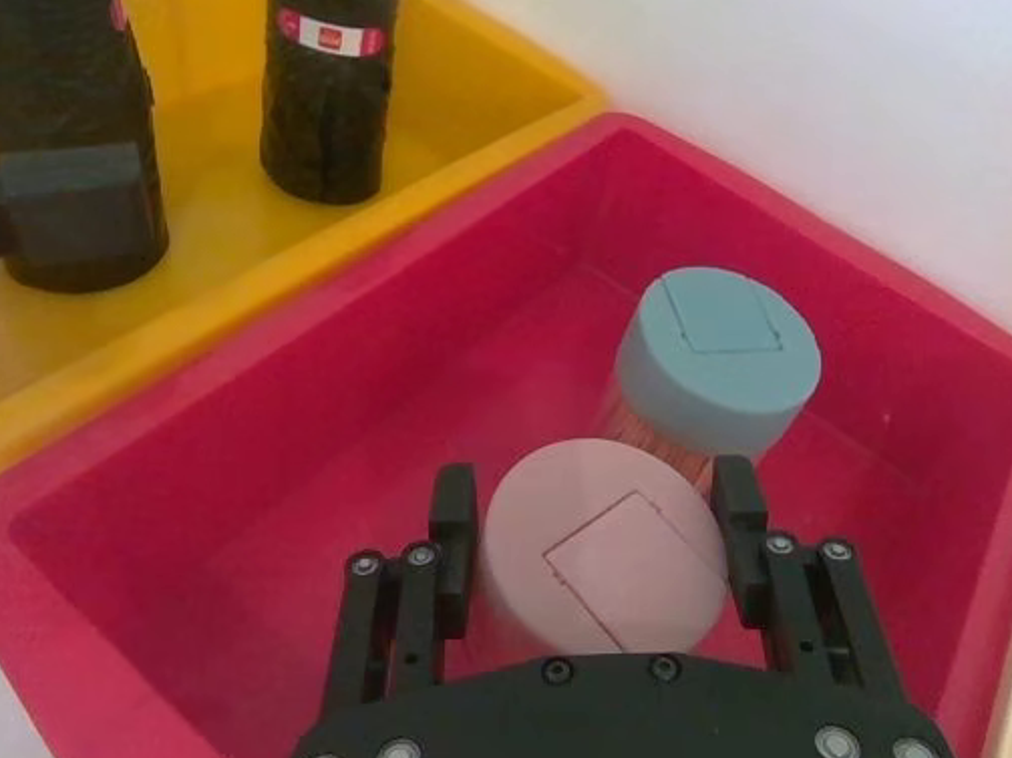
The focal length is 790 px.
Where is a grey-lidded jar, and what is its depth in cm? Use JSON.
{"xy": [719, 362], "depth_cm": 18.5}
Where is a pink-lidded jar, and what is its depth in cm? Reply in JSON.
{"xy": [588, 561], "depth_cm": 13.6}
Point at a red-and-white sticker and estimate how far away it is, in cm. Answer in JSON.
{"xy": [326, 31], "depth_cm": 25.3}
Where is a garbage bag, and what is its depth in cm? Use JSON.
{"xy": [33, 27], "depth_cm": 19.0}
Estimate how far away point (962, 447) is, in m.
0.255
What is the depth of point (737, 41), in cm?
27.5
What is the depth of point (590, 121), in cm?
27.0
